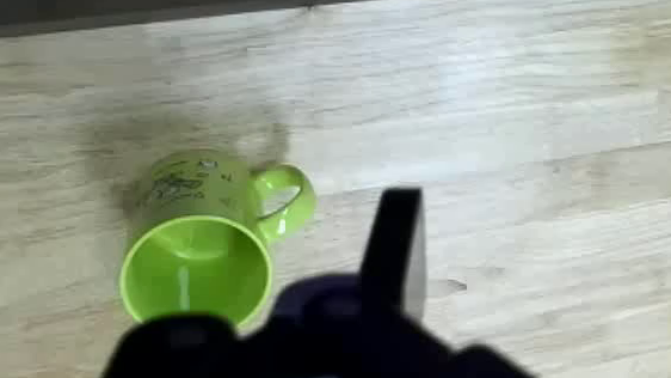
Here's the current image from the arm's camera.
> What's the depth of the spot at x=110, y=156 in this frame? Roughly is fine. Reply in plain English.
The estimated depth of the spot at x=110, y=156 from the camera is 606 mm.
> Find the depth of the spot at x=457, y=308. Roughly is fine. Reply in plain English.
The camera's distance to the spot at x=457, y=308 comes out to 698 mm.
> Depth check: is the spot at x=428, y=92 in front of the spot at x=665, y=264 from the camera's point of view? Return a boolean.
True
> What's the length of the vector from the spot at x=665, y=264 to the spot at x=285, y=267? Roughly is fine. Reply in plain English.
A string stretched from the spot at x=665, y=264 to the spot at x=285, y=267 would measure 313 mm.
